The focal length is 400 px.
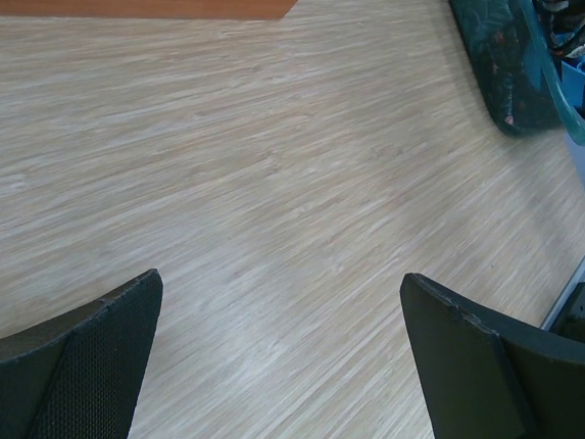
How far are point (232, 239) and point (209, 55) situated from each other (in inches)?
5.00

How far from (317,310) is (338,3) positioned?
0.275m

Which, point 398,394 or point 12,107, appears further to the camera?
point 398,394

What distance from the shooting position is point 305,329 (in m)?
0.266

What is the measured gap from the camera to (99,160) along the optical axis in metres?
0.216

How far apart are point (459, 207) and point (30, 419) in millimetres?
399

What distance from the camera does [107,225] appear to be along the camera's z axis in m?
0.211

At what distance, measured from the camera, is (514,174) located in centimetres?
48.7

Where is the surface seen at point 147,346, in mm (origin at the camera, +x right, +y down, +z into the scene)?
(-48, 42, 130)

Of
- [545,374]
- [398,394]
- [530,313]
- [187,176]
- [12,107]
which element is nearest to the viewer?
[545,374]

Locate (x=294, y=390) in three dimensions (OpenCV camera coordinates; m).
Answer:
(0.001, 0.108, 0.251)

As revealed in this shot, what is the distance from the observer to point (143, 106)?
0.238m

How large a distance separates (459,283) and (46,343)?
0.362 metres

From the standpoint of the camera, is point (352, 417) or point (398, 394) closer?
point (352, 417)

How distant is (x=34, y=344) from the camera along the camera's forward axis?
0.079 meters

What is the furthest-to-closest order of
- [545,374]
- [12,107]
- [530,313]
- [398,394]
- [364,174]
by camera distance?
[530,313]
[364,174]
[398,394]
[12,107]
[545,374]

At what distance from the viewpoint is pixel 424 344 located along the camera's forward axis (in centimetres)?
12.3

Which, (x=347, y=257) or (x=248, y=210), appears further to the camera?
(x=347, y=257)

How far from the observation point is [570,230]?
54.6cm

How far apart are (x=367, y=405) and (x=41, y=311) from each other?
0.214 metres

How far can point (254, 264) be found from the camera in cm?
25.5

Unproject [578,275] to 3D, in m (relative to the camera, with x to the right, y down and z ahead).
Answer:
(0.380, 0.074, 0.526)

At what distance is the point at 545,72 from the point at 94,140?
42.3 centimetres
